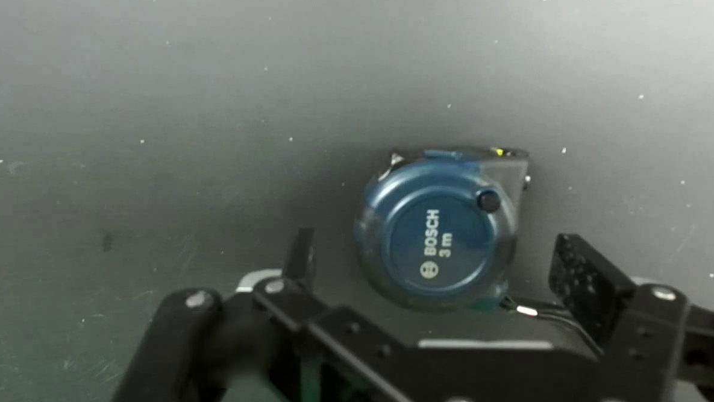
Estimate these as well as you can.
What's the depth of the spot at (x=437, y=103) in this frame? Tell me briefly.
Maybe 17.9 cm.
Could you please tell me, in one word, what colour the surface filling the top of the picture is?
Grey
For this image, determine the depth of the spot at (x=543, y=209). Tell me briefly.
Roughly 18.8 cm from the viewpoint.
Tell me which of the measuring tape at (x=441, y=234) and the spot at (x=125, y=215) is more distant from the lens. Tell me briefly.
The spot at (x=125, y=215), I'd say.
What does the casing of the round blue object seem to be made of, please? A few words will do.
Hard plastic
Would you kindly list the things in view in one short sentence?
A blue Bosch tape measure with a black strap lies on a grey surface, with black gripper fingers at the bottom.
Let me know the depth of the spot at (x=84, y=289). Tell me briefly.
Approximately 21.5 cm.
